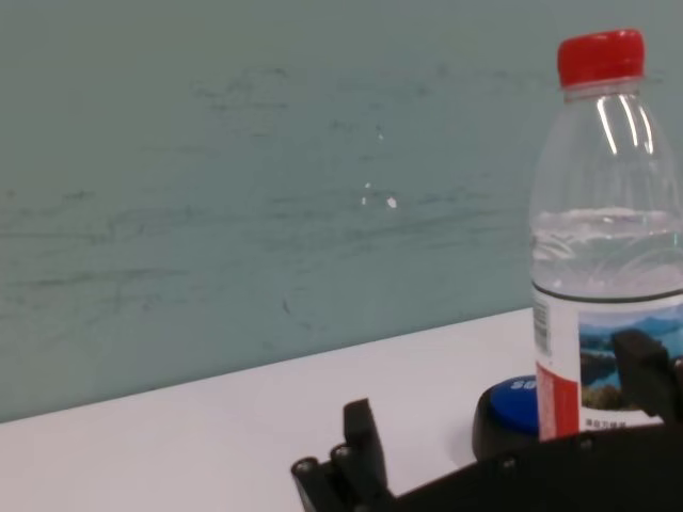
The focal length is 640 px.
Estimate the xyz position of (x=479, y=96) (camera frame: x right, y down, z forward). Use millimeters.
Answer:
(115, -152, 571)

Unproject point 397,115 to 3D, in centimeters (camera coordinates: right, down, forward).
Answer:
(4.1, -13.0, 54.9)

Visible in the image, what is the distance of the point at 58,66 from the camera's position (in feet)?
1.492

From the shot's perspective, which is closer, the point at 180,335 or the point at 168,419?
the point at 168,419

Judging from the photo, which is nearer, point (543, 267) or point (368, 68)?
point (543, 267)

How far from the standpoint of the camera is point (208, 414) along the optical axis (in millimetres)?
469

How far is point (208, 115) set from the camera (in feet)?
1.629

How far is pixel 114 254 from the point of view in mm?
494

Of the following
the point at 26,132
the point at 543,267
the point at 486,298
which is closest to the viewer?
the point at 543,267

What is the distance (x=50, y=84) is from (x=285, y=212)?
0.635ft

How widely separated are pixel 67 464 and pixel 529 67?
49.0 centimetres

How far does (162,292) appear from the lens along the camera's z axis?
51.2cm

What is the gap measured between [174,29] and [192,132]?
7.5cm

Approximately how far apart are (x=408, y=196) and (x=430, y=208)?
25 millimetres

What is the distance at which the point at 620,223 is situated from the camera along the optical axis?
0.247m

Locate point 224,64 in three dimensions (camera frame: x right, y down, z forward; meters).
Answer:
(-0.095, -0.155, 0.493)

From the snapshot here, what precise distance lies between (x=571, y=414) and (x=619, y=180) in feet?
0.318

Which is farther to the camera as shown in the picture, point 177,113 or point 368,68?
point 368,68

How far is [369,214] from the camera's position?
55.9 cm

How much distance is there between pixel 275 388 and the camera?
50.1 centimetres

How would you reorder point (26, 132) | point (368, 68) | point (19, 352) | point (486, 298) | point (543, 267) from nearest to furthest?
point (543, 267)
point (26, 132)
point (19, 352)
point (368, 68)
point (486, 298)

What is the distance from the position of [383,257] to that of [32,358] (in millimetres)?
293

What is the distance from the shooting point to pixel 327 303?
0.562 metres
